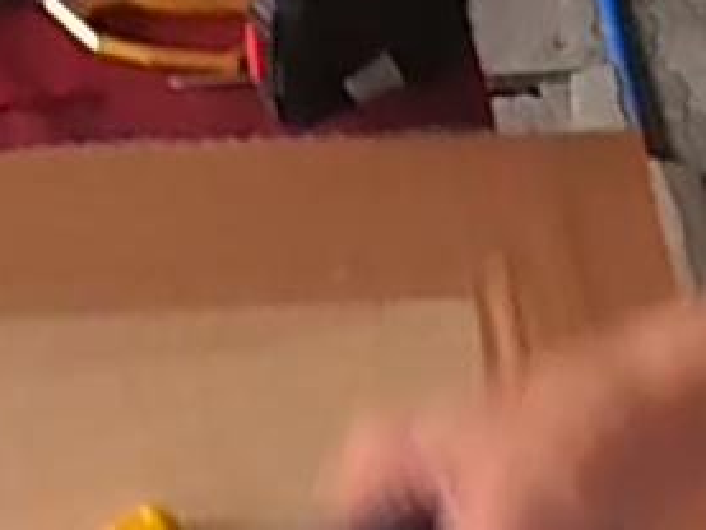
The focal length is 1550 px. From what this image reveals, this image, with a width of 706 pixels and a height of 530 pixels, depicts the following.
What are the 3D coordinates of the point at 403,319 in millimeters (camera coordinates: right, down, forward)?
(21, 23, 648)

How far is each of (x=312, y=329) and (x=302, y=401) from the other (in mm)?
36

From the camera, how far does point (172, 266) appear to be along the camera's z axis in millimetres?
654

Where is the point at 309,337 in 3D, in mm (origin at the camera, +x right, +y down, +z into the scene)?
(-18, 30, 635)

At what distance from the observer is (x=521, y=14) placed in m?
1.771

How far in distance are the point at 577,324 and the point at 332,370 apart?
106 mm

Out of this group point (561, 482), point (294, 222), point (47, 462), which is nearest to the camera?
point (561, 482)

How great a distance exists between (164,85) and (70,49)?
0.052 meters

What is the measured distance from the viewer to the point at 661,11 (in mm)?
1793

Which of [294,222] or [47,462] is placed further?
[294,222]

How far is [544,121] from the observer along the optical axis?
5.658 ft

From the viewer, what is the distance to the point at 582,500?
1.292ft

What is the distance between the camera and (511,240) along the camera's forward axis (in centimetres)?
66.9

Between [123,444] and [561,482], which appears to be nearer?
[561,482]

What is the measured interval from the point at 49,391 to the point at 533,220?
220 mm

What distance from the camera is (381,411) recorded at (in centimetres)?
61.5

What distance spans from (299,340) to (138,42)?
194mm

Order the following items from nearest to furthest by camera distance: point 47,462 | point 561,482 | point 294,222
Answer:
point 561,482
point 47,462
point 294,222

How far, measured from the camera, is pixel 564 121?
5.594ft

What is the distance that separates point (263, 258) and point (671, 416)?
292mm

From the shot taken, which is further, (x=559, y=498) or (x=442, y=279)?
(x=442, y=279)

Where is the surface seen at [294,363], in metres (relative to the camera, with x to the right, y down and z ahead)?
(-0.024, 0.040, 0.626)

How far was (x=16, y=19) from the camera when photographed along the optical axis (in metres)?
0.759
